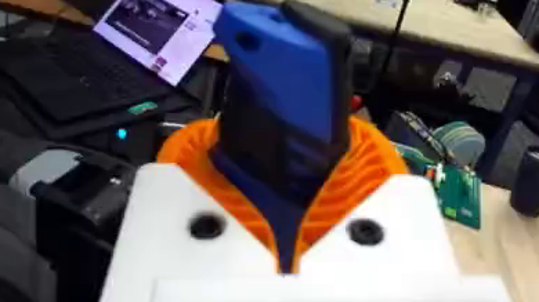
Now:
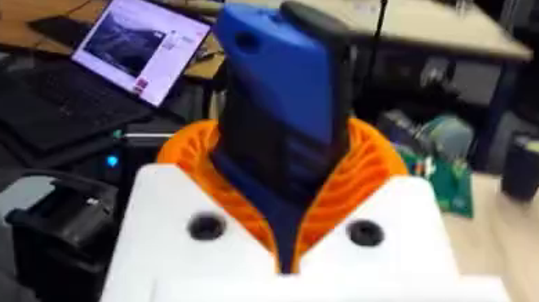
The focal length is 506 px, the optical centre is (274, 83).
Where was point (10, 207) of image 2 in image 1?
[34, 179]
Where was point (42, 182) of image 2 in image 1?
[66, 157]
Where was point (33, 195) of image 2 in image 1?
[57, 169]
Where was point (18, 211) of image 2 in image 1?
[42, 184]
